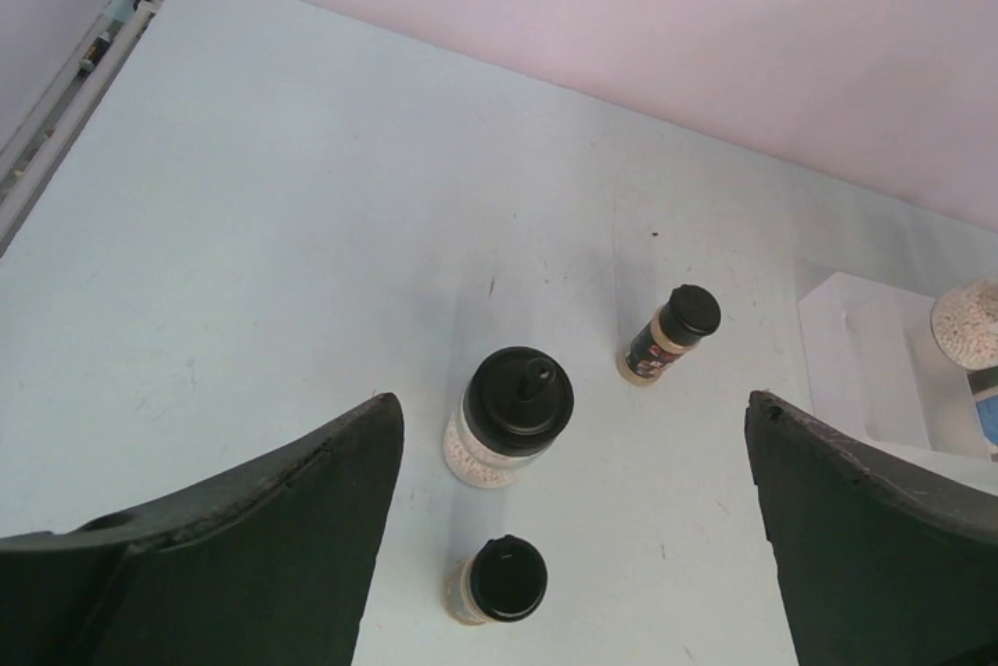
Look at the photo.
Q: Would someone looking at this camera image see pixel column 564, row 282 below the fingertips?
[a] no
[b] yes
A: [a]
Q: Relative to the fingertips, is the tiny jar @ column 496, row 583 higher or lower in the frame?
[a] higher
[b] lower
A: [b]
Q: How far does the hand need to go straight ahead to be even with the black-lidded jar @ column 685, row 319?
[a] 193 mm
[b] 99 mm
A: [a]
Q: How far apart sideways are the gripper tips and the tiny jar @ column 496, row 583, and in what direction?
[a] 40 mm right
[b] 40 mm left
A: [b]
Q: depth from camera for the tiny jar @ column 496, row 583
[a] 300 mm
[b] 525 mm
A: [a]
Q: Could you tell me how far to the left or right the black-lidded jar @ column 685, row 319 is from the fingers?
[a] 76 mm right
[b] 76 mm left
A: [a]
